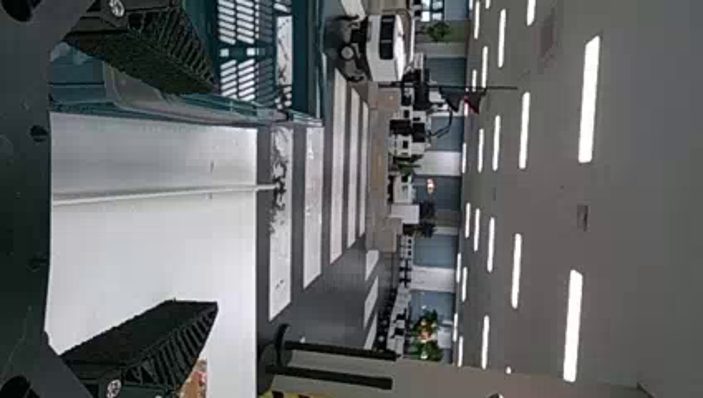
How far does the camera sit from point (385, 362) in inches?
115.75

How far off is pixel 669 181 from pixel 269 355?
3.014 metres

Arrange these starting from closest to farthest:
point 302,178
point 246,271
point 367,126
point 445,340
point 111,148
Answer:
point 111,148, point 246,271, point 302,178, point 367,126, point 445,340

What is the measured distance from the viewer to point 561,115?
14.633ft

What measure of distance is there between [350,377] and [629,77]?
328.6 cm

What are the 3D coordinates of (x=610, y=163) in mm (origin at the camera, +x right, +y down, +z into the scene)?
(2343, -307, 3222)

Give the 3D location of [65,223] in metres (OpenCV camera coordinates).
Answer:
(-0.245, 0.022, 0.305)

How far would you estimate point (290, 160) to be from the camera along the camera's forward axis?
2851 mm

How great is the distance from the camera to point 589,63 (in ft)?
12.053

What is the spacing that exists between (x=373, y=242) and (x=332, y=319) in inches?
98.91

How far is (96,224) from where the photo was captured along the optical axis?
0.334 metres

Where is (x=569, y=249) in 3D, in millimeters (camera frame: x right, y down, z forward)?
(2464, 593, 4041)

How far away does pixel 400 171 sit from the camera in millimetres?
9622

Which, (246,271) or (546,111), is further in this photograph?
(546,111)

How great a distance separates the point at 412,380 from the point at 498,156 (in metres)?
6.491

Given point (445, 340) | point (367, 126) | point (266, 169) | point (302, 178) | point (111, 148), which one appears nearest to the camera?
point (111, 148)

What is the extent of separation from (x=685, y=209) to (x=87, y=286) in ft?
10.160

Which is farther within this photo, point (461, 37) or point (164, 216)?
point (461, 37)

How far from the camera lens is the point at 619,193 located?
307.5 cm

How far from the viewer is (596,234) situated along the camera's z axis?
3.430m

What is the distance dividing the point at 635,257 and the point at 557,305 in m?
1.734

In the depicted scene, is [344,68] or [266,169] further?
[344,68]

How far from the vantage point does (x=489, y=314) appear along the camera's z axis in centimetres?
811.0
